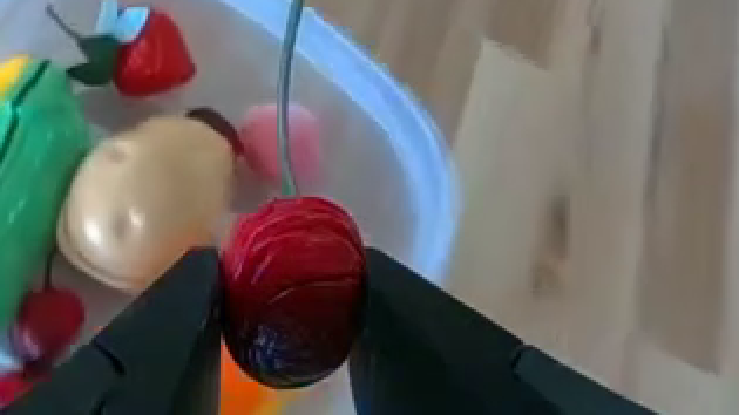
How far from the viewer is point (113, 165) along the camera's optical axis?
0.218 m

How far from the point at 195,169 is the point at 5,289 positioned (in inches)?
2.65

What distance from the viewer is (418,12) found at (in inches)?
13.47

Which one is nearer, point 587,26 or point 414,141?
point 414,141

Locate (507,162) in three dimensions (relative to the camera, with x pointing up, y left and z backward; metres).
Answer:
(0.019, -0.056, -0.333)

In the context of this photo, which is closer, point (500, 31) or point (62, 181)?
point (62, 181)

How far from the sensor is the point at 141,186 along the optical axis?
0.219 m

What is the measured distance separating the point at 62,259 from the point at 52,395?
0.590 ft

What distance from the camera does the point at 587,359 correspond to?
31.7cm

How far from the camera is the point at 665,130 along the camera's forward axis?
0.378 m

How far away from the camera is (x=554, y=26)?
0.374m

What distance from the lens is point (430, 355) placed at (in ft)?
0.257

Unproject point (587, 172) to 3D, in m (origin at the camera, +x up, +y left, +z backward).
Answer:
(0.016, -0.092, -0.350)

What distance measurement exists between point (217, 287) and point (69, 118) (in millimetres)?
156

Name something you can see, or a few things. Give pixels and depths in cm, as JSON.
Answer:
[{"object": "dark red cherry", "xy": [289, 289], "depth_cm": 9.8}, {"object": "strawberry", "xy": [144, 52], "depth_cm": 25.0}]

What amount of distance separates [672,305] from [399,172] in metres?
0.128

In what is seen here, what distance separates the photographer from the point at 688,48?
0.407 metres

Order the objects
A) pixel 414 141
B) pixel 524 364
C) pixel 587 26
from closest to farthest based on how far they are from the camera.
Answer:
pixel 524 364
pixel 414 141
pixel 587 26
